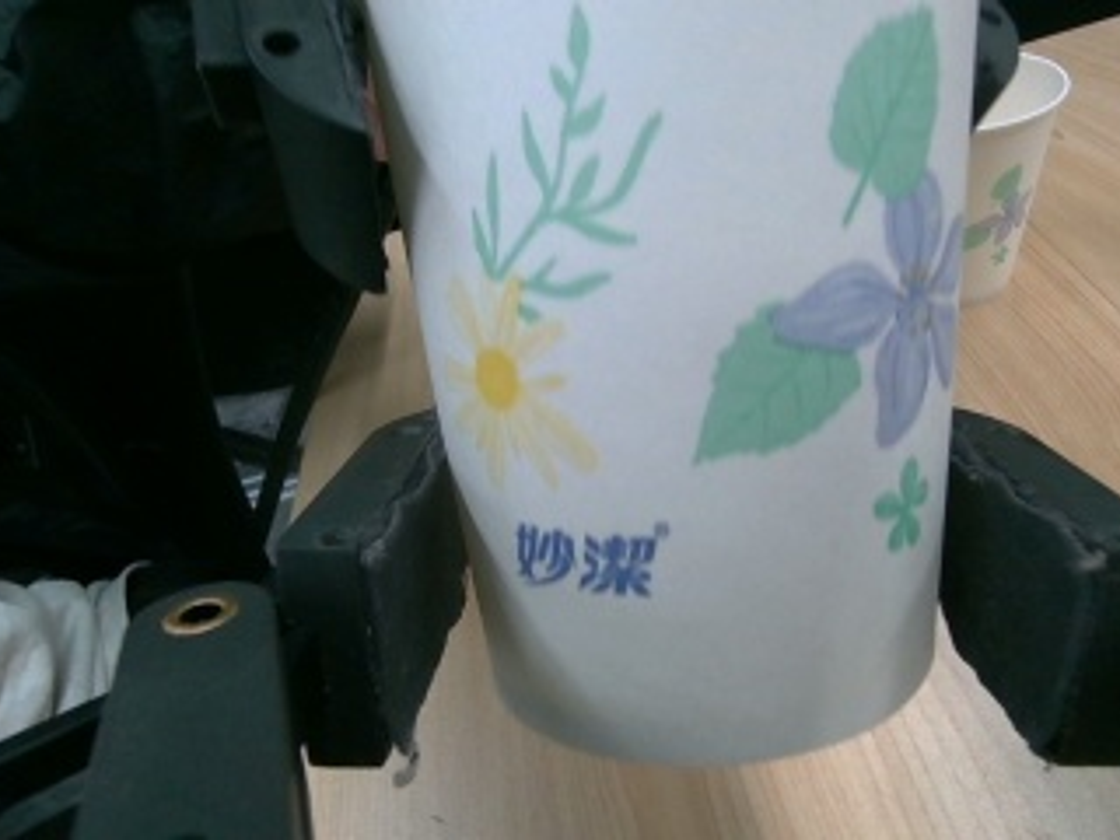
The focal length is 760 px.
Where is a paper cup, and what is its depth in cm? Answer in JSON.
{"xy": [677, 166], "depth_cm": 5.8}
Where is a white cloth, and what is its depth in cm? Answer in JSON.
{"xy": [5, 652], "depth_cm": 25.2}
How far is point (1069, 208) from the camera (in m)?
0.35
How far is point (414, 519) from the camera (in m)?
0.07
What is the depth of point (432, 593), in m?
0.08
